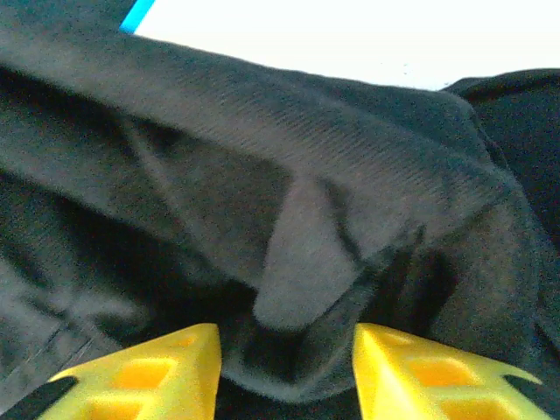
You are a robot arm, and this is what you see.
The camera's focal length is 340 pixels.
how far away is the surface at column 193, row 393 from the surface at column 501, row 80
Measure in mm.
about 245mm
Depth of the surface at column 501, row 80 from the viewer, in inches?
about 8.4in
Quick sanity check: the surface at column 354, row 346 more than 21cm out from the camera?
no
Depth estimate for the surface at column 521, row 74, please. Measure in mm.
about 208mm
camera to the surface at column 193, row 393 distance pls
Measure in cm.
about 7.0cm
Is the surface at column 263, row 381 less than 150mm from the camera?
yes
